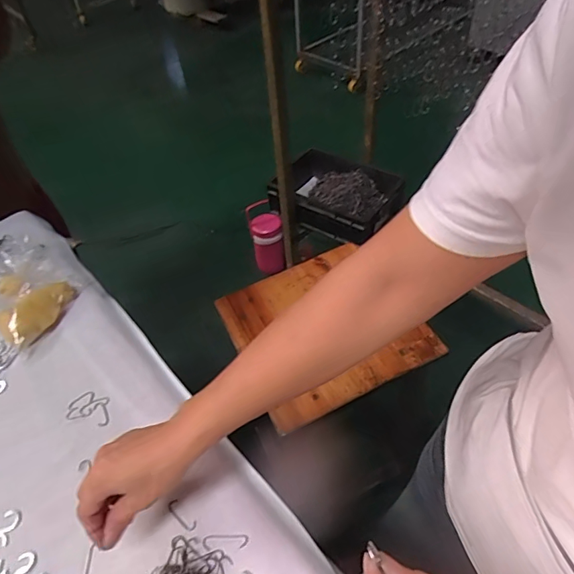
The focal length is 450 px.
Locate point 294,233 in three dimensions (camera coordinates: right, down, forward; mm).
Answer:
(20, -159, 1324)

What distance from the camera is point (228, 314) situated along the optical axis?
80.1 cm

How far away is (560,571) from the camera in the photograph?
12.45 inches

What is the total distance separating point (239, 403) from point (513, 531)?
0.224 meters

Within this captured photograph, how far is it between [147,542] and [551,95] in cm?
47.3

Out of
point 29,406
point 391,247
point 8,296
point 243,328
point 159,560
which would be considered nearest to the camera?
point 391,247

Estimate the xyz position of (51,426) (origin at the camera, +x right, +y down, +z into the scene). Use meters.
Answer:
(-0.268, 0.159, 0.520)

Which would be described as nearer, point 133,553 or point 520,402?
point 520,402

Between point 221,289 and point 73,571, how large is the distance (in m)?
1.569

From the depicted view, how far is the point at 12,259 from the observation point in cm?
67.5

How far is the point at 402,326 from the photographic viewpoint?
0.357m

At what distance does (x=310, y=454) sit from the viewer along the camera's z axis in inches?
41.38

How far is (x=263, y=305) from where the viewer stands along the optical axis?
32.57 inches

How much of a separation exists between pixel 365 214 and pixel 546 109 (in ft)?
3.460

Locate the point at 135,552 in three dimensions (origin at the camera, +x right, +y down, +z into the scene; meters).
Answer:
(-0.141, 0.246, 0.428)

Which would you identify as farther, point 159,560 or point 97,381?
point 97,381

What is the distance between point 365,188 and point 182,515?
40.44 inches

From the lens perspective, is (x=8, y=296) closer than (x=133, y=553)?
No

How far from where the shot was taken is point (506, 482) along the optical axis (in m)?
0.345

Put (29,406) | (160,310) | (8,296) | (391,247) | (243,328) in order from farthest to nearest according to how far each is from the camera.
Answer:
1. (160,310)
2. (243,328)
3. (8,296)
4. (29,406)
5. (391,247)

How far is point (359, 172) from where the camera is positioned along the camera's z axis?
4.259 feet

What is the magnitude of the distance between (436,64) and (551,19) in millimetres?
701

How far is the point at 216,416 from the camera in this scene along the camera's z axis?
36.7cm
